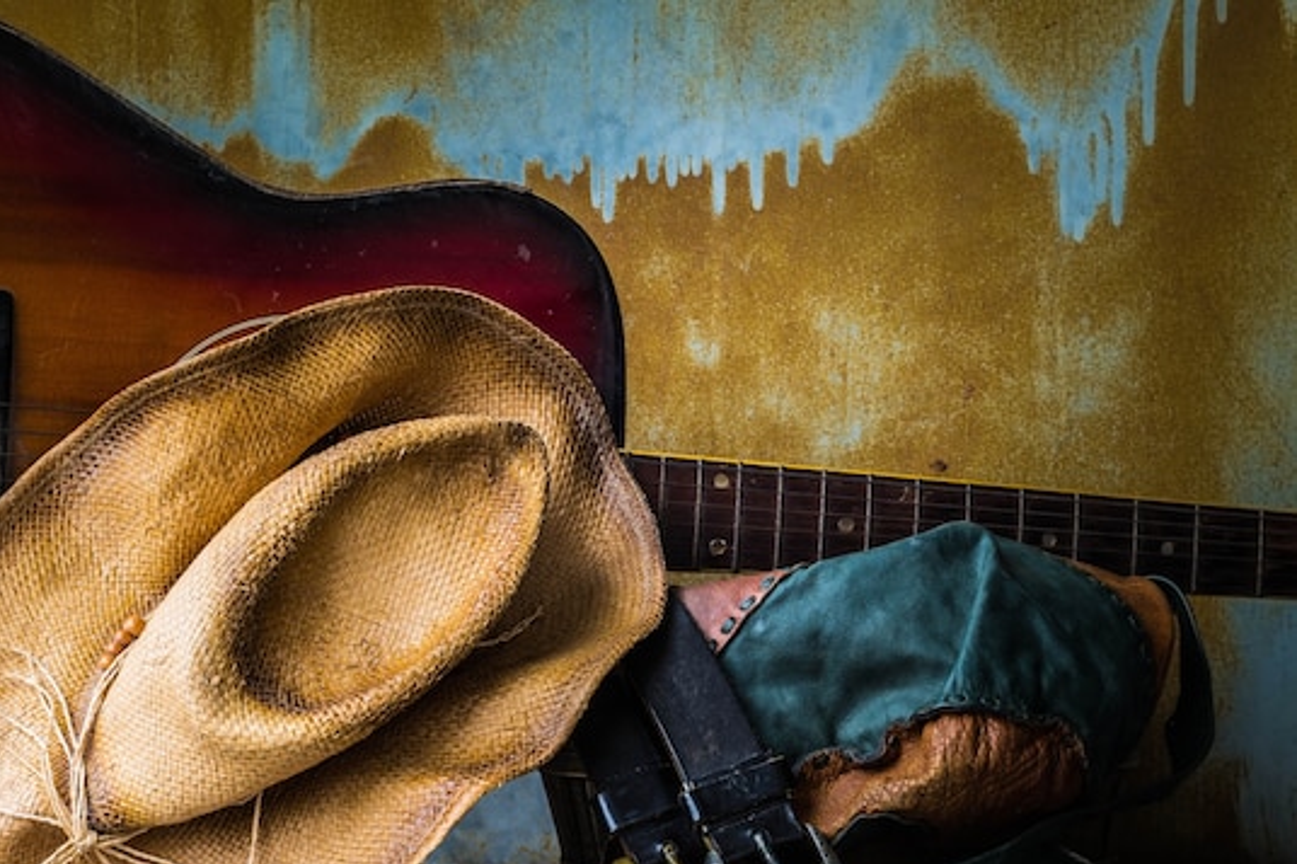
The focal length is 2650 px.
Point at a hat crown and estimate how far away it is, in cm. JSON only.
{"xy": [318, 615], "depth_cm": 113.9}
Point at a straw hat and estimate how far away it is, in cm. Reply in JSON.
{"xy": [262, 630], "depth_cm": 111.8}
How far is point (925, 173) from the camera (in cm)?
156.8
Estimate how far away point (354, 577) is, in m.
1.148
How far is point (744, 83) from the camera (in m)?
1.556
